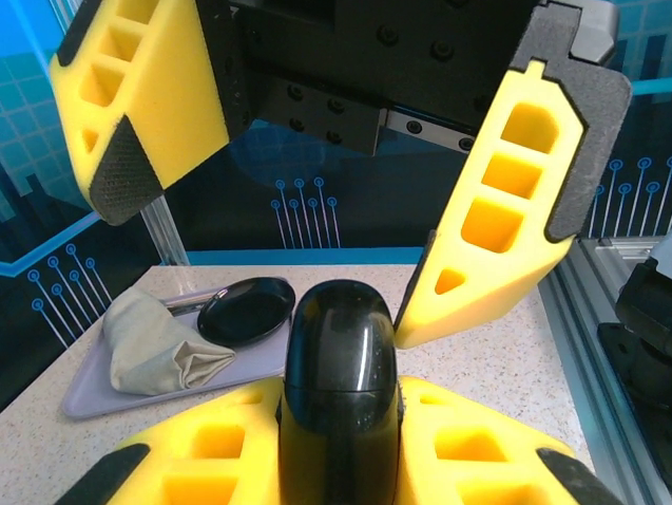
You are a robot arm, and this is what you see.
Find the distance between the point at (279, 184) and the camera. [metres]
~0.746 m
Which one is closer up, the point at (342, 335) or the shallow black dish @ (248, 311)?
the point at (342, 335)
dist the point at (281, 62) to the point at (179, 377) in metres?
~0.459 m
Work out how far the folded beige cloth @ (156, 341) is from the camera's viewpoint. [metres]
~0.579 m
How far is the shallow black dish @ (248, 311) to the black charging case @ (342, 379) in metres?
~0.580 m
